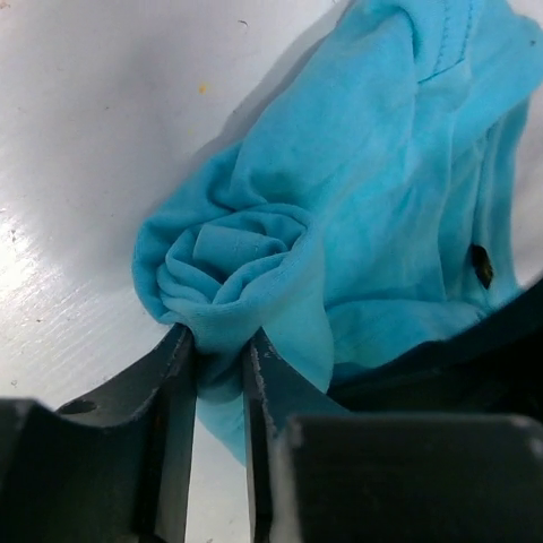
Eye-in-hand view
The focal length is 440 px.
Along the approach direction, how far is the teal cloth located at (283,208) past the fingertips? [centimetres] 3.3 centimetres
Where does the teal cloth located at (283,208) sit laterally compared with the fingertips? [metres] 0.020 metres to the right
